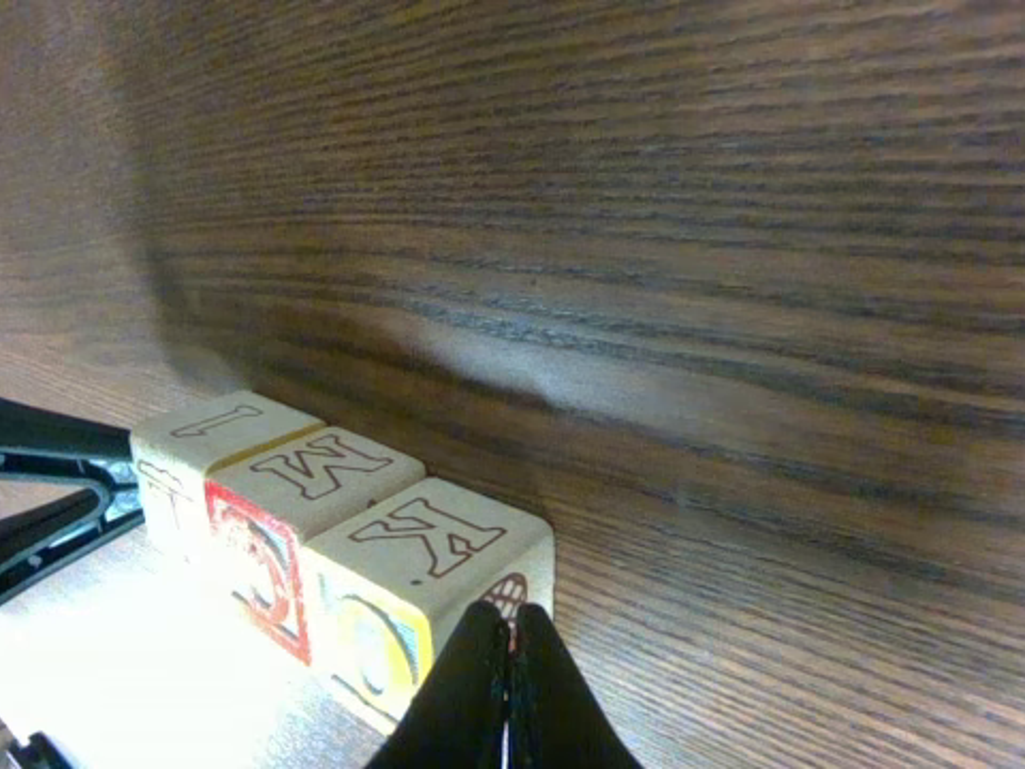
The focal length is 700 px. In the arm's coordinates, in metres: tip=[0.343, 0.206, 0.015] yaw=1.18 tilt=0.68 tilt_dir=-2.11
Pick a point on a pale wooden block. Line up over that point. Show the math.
Pale wooden block: pixel (445, 547)
Where the gripper would land: (599, 554)
Error right in the image ≈ -0.017 m
Error up in the image ≈ 0.003 m
Image right, in the arm's axes = (cos(yaw), sin(yaw)) = (cos(1.18), sin(1.18)) = (0.381, 0.925)
Image up, in the arm's axes = (-sin(yaw), cos(yaw)) = (-0.925, 0.381)
Move = error right · image right + error up · image up = -0.017 · (0.381, 0.925) + 0.003 · (-0.925, 0.381) = (-0.009, -0.015) m
Target = tip + move = (0.343, 0.206) + (-0.009, -0.015) = (0.334, 0.191) m
Length of the move = √((-0.009)² + (-0.015)²) = 0.017 m
Lined up before moving (within 0.02 m)? 0.017 < 0.02, so yes
